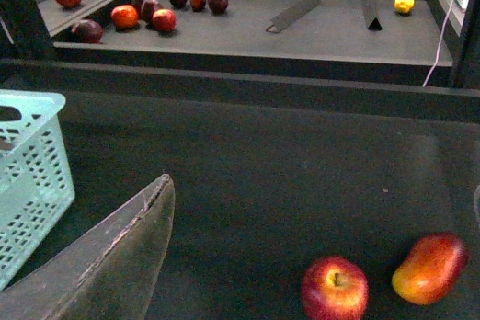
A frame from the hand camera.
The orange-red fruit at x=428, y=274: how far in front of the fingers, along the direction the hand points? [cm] 20.8
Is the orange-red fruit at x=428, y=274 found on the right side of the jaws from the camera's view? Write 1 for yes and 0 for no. 1
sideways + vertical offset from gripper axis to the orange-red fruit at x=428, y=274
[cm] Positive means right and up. (15.5, -32.9)
